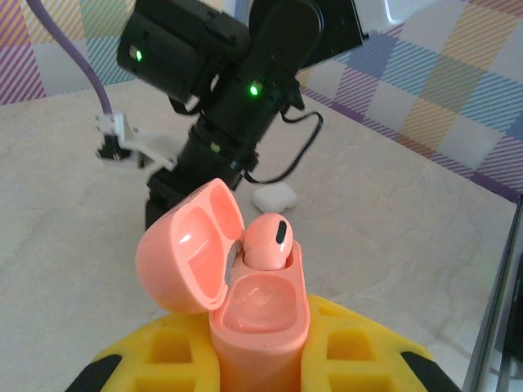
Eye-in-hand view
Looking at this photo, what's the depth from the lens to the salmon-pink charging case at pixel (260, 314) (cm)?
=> 6.7 centimetres
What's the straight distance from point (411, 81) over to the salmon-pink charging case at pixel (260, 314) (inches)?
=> 28.8 inches
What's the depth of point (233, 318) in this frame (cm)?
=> 6.4 centimetres
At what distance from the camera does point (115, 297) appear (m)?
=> 0.305 metres
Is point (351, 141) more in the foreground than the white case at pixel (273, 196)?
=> nope
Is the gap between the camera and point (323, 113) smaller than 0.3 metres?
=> nope
